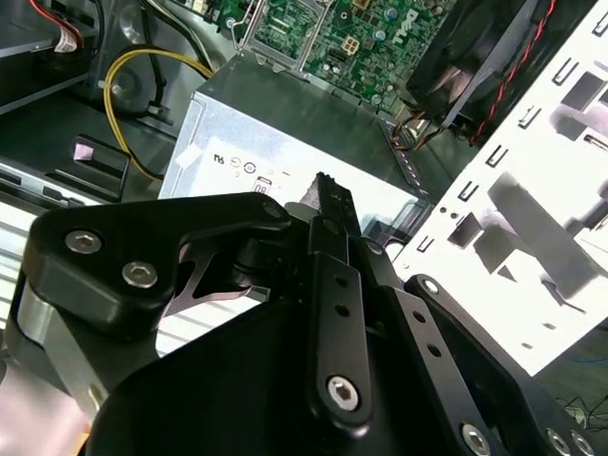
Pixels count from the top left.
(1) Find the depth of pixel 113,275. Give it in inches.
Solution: Its depth is about 2.9 in.
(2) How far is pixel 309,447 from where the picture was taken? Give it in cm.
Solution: That's 6.3 cm.
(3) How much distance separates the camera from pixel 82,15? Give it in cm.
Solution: 30.6 cm, roughly.
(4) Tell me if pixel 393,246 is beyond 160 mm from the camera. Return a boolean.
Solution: True
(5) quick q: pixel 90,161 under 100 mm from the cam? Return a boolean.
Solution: False
